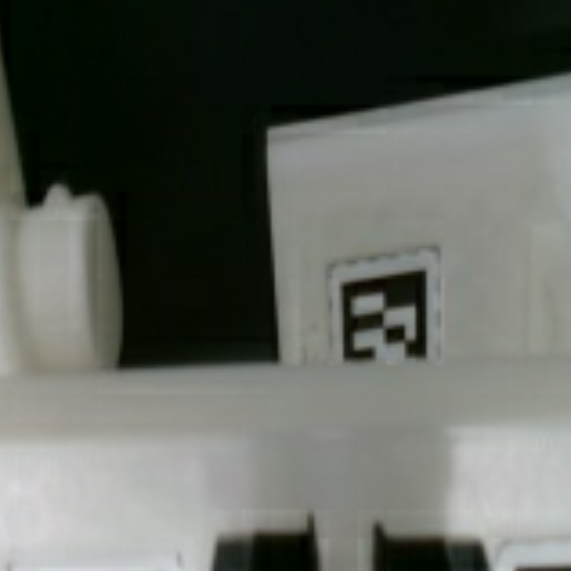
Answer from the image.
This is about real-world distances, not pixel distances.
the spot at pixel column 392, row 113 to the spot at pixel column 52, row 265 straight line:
0.073 meters
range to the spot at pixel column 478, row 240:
0.130 meters
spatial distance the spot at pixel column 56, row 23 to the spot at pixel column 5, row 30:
0.011 meters
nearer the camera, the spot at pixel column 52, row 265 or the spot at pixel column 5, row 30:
The spot at pixel column 52, row 265
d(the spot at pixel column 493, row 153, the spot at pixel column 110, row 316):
0.084 meters
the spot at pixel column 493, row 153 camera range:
0.127 meters
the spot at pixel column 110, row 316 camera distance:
0.110 meters
